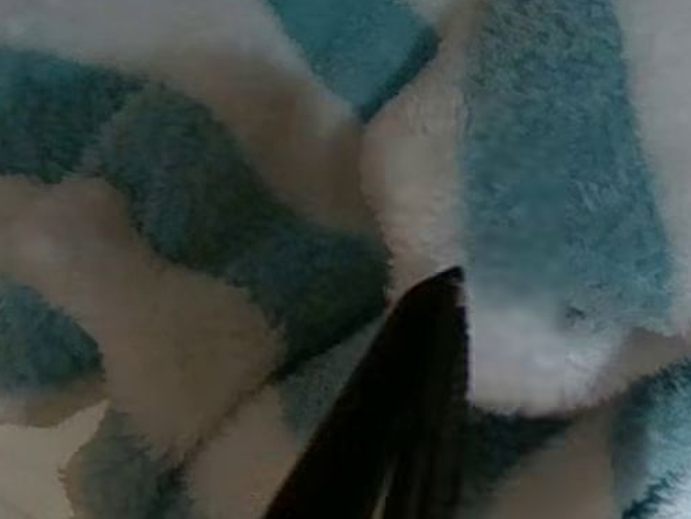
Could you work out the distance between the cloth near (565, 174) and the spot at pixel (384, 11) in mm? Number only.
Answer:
98
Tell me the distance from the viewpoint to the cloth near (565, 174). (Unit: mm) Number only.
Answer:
141
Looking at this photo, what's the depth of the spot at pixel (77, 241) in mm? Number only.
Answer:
202
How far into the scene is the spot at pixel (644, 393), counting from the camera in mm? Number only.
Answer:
178
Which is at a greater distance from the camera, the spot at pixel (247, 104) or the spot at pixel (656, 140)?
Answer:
spot at pixel (247, 104)
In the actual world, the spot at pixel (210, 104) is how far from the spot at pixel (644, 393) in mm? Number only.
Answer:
113
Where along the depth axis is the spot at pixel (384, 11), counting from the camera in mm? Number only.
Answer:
225
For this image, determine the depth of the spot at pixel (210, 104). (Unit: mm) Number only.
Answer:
215
